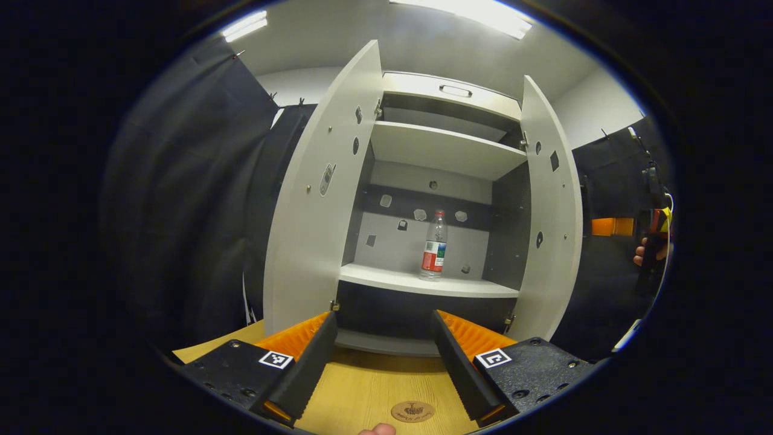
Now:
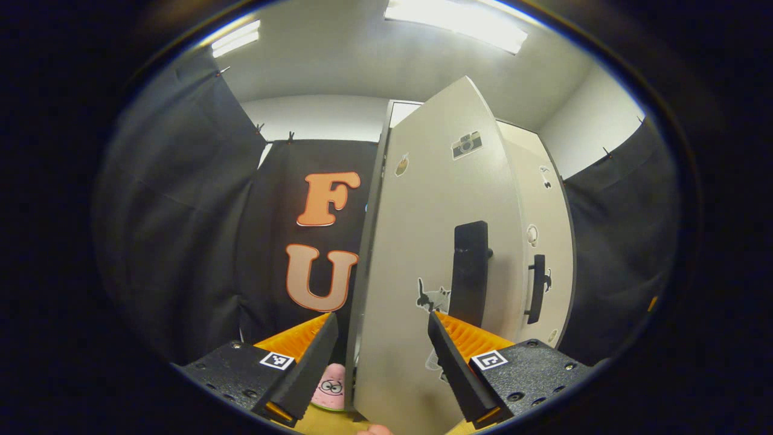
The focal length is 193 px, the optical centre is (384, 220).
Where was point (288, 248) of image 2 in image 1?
hidden
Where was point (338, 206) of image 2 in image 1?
hidden
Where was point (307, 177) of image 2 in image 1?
hidden
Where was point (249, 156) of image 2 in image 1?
[263, 119]
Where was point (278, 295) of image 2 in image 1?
hidden
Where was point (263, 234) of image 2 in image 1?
[272, 184]
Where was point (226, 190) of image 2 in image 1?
[242, 147]
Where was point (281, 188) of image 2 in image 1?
[290, 145]
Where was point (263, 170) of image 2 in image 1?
[275, 130]
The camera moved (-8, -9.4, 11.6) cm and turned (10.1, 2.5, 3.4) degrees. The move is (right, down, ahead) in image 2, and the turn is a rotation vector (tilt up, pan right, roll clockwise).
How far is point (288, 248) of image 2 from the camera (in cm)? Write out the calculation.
Match in image 1: hidden, so can't triangulate
Depth ≈ 77.8 cm
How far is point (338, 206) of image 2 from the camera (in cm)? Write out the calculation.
Match in image 1: hidden, so can't triangulate
Depth ≈ 86.3 cm
